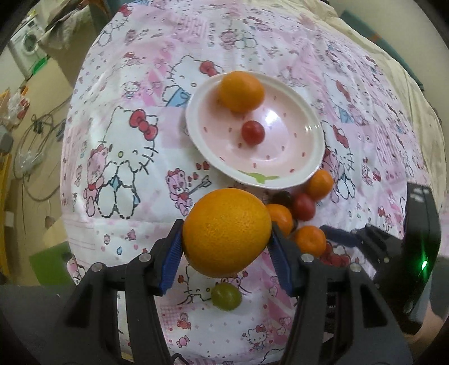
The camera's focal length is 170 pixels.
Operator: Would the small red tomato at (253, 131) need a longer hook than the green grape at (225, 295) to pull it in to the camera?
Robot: yes
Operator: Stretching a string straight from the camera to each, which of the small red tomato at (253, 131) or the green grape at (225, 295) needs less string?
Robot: the green grape
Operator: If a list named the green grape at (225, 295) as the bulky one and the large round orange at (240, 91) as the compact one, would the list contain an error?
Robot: yes
